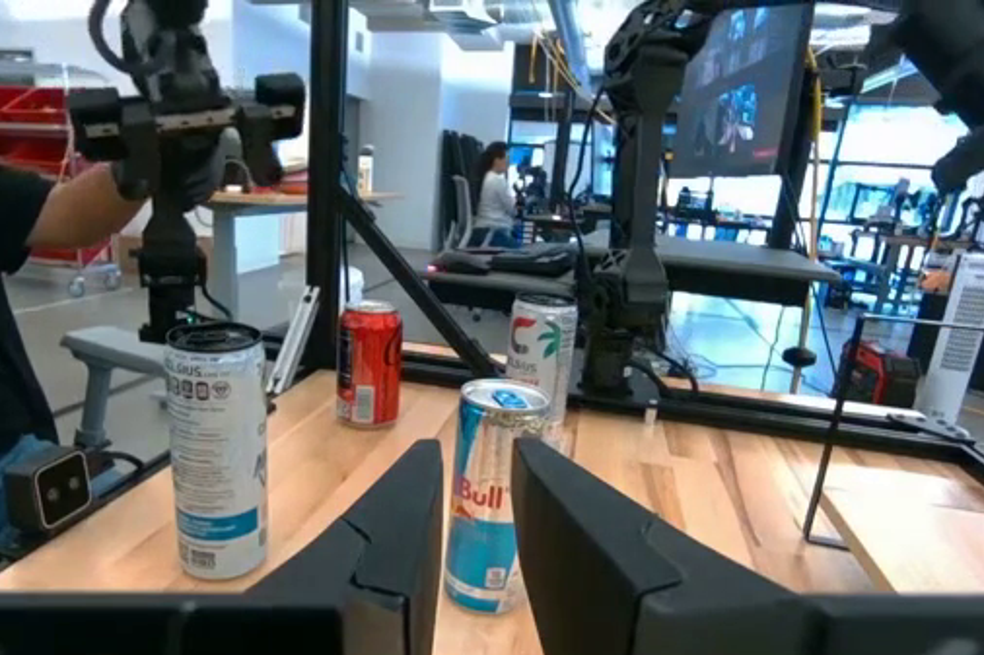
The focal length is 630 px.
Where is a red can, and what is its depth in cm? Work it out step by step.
Location: (370, 343)
Edge pixels: (368, 426), (371, 302)
Size in the image = √((371 - 368)² + (426 - 302)²) = 124 px
True size ≈ 12.3 cm
Distance from the camera = focal length · true size / size in the image = 630 · 12.3 / 124 = 62.5 cm
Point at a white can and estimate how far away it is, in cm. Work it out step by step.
Location: (537, 358)
Edge pixels: (508, 366), (570, 373)
Size in the image = √((570 - 508)² + (373 - 366)²) = 62 px
True size ≈ 5.5 cm
Distance from the camera = focal length · true size / size in the image = 630 · 5.5 / 62 = 55.9 cm
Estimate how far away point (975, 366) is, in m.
3.54
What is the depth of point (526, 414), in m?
0.35
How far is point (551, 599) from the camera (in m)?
0.08
